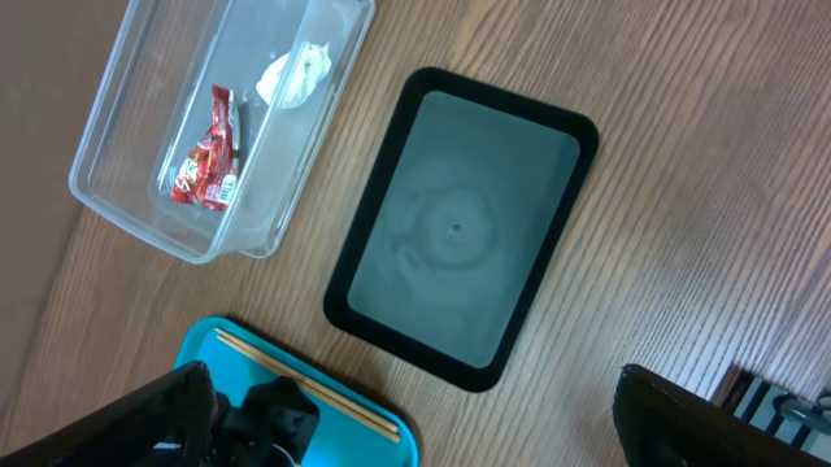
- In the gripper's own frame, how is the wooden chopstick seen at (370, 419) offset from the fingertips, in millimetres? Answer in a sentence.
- It's 45 mm to the left, 297 mm down and 252 mm forward.
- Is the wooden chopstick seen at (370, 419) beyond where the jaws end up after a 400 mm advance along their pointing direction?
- no
